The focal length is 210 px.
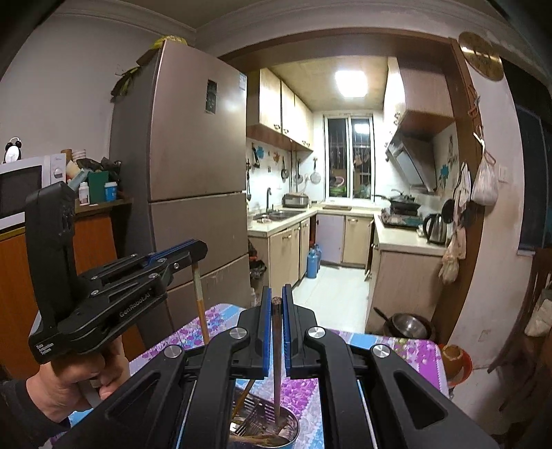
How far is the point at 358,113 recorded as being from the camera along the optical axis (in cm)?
269.9

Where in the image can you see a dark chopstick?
(276,363)

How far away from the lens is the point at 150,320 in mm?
861

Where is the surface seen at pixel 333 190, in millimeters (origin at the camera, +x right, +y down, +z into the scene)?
(938, -719, 3256)

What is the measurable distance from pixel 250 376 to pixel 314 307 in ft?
6.63

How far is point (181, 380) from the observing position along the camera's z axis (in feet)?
0.20

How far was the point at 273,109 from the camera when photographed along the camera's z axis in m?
1.76

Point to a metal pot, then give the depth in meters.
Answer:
[409, 326], 1.134 meters

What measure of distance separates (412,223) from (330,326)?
1.13 meters

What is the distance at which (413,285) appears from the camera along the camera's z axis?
1.20m

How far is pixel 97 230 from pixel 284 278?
5.274ft

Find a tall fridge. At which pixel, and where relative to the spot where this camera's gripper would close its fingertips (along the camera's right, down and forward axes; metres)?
(193, 173), offset (-0.331, -0.288, 0.666)

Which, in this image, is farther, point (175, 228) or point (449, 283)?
point (449, 283)

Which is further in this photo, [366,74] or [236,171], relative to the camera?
[366,74]

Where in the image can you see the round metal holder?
[292,432]

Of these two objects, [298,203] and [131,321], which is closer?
[131,321]

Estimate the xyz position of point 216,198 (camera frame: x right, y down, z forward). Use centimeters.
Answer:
(-26.4, -16.7, 93.3)

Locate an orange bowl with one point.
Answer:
[468,367]

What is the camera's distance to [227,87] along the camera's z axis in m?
0.85

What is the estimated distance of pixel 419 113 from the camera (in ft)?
3.18

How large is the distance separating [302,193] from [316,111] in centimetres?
136.4

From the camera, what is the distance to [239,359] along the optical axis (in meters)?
0.07
